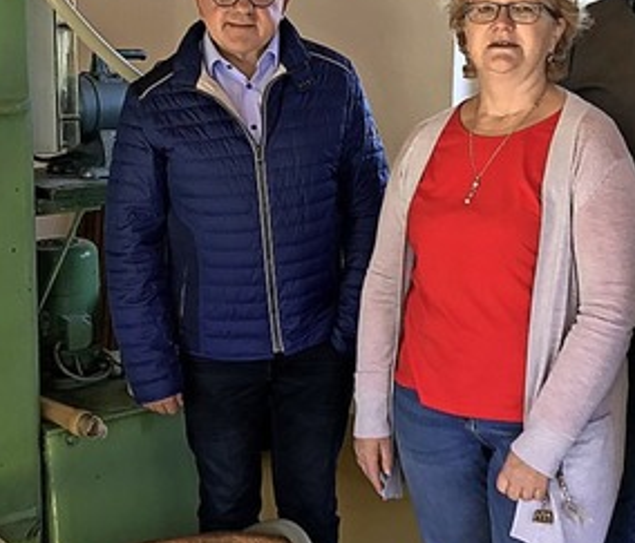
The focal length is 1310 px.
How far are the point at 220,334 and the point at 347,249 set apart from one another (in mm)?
265

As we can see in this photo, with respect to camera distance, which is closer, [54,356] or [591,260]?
[591,260]

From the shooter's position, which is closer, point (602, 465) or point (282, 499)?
point (602, 465)

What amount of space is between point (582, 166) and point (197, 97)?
66 centimetres

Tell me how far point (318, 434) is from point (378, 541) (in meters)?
1.06

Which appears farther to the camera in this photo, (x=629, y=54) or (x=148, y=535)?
(x=148, y=535)

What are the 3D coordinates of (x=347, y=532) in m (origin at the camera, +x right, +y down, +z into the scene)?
(0.07, 0.65, 3.25)

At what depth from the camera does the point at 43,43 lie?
2.29 m

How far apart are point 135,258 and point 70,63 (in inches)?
21.1

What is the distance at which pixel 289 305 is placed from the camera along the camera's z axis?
2.11m

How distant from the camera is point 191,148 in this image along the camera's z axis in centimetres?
206

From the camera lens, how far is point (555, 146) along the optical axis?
5.67 feet

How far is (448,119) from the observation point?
6.19 ft

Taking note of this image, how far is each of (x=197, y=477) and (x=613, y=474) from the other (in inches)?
37.3

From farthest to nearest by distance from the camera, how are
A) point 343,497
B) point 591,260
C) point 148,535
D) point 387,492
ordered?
point 343,497 → point 148,535 → point 387,492 → point 591,260

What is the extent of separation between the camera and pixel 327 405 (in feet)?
7.25

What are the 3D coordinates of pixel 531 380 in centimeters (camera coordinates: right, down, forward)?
(28, 15, 174)

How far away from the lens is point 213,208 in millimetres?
2069

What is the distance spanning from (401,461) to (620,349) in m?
0.41

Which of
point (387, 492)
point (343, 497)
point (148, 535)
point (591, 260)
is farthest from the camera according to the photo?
point (343, 497)

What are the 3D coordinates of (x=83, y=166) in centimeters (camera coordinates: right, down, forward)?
(-45, -20, 254)

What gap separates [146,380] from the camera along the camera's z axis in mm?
2163

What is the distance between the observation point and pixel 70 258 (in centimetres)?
246
